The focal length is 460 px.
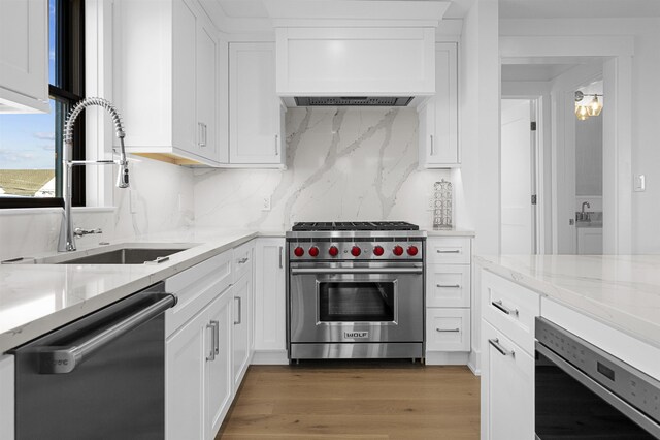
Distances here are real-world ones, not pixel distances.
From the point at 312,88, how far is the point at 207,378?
2.03 metres

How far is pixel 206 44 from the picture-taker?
3102 millimetres

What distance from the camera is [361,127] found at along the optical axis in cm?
379

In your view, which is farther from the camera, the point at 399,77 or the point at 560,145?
the point at 560,145

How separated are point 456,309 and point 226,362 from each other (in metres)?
1.66

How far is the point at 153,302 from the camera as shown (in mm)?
1304

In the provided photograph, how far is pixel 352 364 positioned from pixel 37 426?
8.65ft

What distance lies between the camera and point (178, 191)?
11.1ft

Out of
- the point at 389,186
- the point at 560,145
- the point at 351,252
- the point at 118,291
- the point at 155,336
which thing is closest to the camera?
the point at 118,291

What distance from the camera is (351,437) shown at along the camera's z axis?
2.25 meters

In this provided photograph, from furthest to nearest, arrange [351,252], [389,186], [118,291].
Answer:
[389,186] → [351,252] → [118,291]

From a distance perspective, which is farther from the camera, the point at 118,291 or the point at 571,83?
the point at 571,83

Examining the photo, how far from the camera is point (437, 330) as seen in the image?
321 cm

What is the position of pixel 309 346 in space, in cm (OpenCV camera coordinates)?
(-14, 86, 318)

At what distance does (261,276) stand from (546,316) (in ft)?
7.33

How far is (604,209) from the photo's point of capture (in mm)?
3666

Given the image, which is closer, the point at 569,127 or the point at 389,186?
the point at 389,186

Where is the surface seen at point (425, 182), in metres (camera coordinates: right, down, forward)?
(0.78, -0.31, 3.79)

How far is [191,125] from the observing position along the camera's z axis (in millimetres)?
2762

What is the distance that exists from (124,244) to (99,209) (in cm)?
22

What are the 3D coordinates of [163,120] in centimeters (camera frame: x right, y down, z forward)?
(-87, -52, 243)

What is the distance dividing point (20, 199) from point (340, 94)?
202 centimetres

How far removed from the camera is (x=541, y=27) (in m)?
3.39
